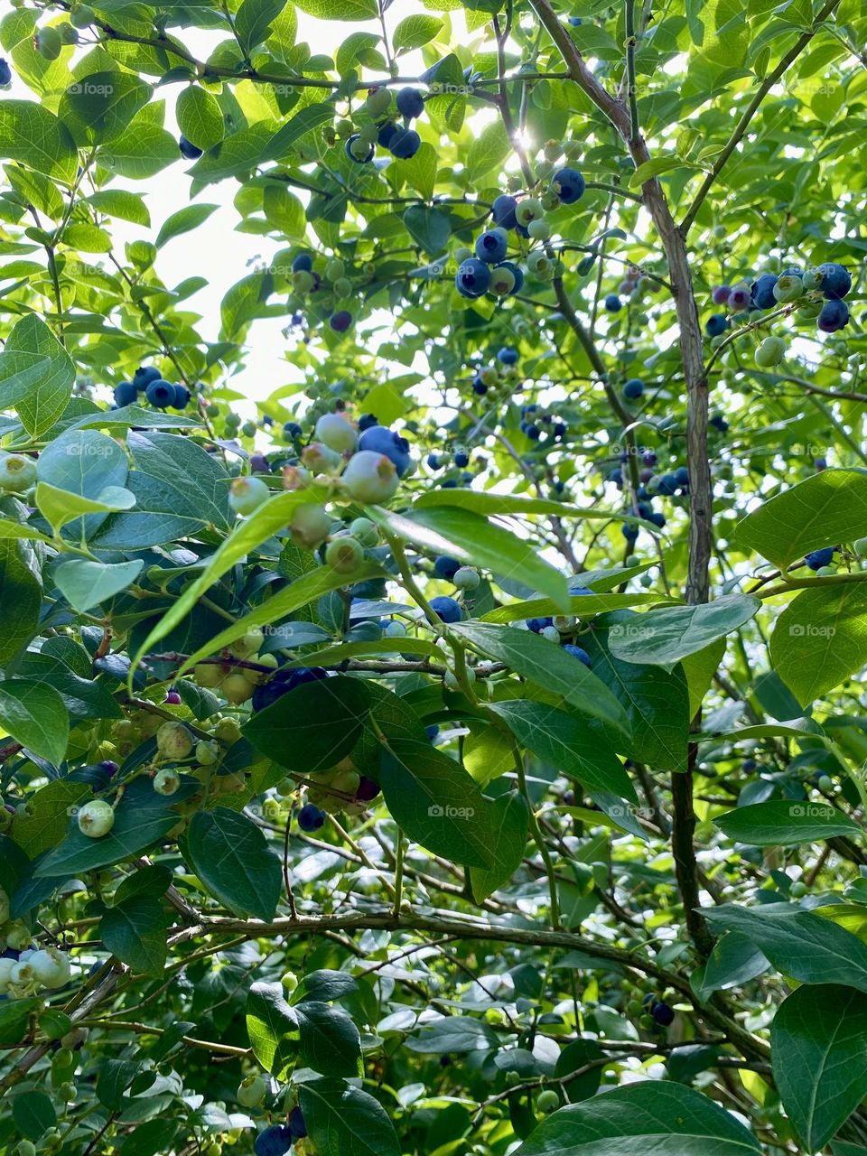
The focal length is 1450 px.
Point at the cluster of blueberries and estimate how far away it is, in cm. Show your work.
Location: (787, 293)
Endpoints: (713, 303), (851, 287)
Size in the image = √((851 − 713)² + (303 − 287)²) = 139 px
Physical size ≈ 6.5 cm
Depth = focal length × physical size ÷ size in the image = 1450 × 6.5 ÷ 139 = 67.8 cm
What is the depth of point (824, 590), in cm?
53.0
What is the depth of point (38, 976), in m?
0.519
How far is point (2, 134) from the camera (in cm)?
66.6
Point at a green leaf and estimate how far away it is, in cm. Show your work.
Location: (479, 547)
Endpoints: (377, 512), (566, 586)
Size in the image = √((566 − 377)² + (586 − 512)²) = 203 px
Physical size ≈ 5.1 cm
Depth = focal length × physical size ÷ size in the image = 1450 × 5.1 ÷ 203 = 36.4 cm
